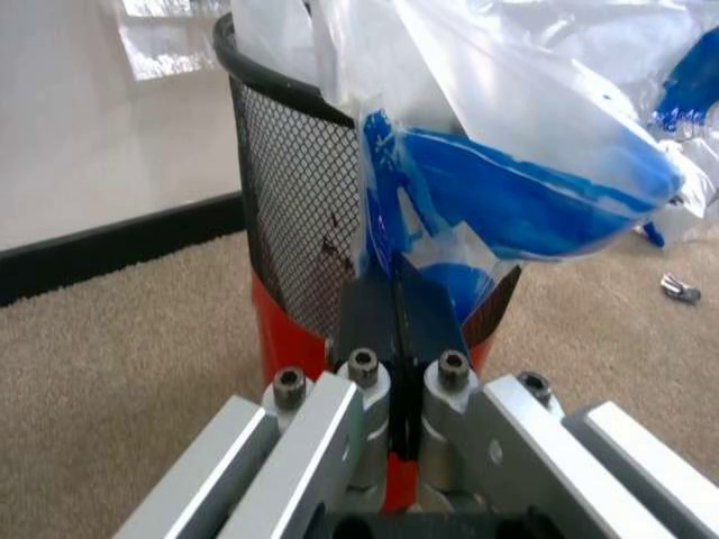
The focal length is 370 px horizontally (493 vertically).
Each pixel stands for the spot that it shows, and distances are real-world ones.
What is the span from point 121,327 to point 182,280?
0.279 feet

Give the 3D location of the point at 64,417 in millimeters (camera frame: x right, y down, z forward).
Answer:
(-270, 100, 331)

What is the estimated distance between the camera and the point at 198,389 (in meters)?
0.373

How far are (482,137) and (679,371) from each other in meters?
0.553

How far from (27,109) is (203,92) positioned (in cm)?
17.5

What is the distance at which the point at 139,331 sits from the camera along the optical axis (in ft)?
1.340

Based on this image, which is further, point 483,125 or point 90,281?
point 90,281

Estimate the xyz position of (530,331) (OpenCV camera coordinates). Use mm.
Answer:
(234, 60, 488)

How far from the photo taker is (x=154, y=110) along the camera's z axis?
43.3 cm

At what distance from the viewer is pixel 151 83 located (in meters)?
0.420

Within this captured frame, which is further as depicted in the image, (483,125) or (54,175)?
(54,175)

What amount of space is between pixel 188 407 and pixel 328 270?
247 mm

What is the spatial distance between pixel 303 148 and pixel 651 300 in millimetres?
650

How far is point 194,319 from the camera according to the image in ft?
1.421

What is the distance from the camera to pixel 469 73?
104 millimetres

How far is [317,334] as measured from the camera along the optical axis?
21.5 centimetres

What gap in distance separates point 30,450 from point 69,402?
0.040 meters

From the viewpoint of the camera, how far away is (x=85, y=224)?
43.1 centimetres

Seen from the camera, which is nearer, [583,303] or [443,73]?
[443,73]

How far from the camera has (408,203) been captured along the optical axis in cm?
11.1

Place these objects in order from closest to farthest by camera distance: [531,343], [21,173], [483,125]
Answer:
[483,125] → [21,173] → [531,343]

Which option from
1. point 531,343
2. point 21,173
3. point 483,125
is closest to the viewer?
point 483,125

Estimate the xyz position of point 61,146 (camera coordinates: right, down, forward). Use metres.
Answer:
(-0.321, -0.102, 0.390)
